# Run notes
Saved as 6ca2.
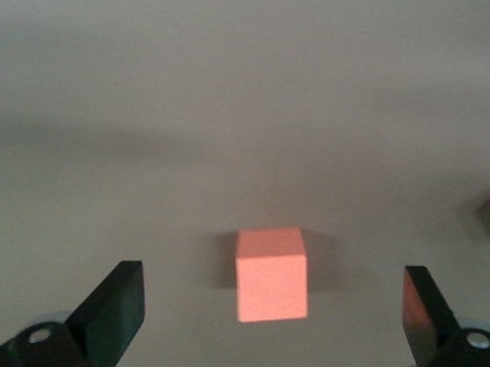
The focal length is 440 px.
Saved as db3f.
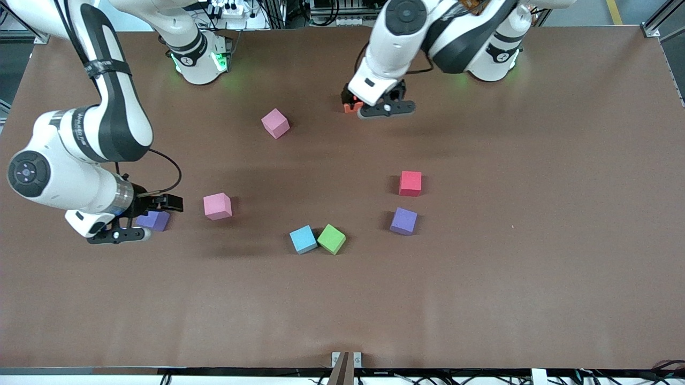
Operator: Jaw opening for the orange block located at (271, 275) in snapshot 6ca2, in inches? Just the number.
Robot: 2.4
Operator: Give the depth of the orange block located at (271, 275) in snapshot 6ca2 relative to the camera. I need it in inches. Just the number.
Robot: 15.1
